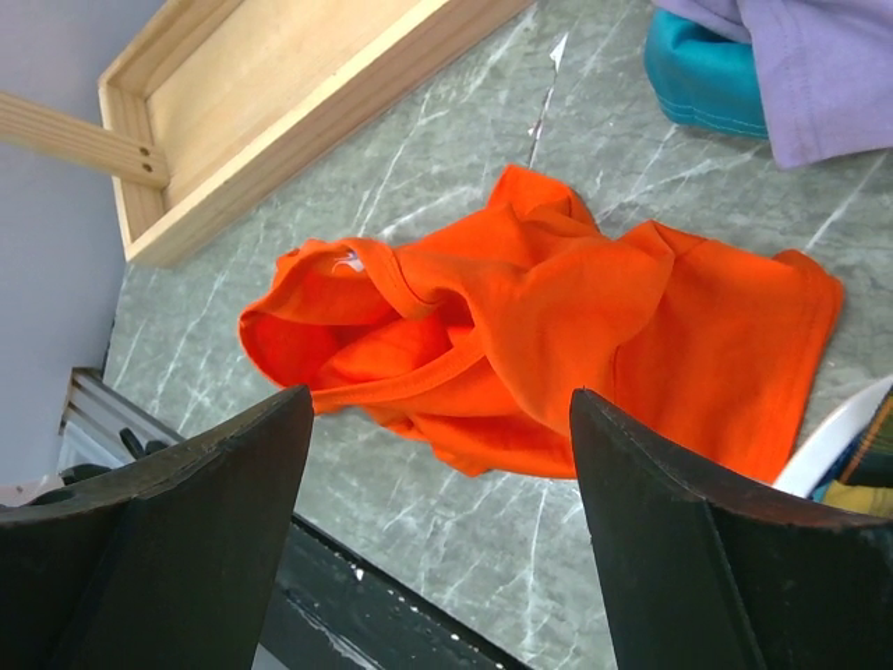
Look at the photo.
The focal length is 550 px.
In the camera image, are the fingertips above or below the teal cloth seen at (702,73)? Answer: Below
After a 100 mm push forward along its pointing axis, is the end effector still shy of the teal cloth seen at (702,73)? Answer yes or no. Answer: Yes
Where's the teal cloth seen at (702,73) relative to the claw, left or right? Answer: Right
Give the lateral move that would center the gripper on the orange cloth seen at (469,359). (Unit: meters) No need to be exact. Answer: Right by 0.01 m
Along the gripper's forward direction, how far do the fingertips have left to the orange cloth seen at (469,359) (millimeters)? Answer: About 104 mm
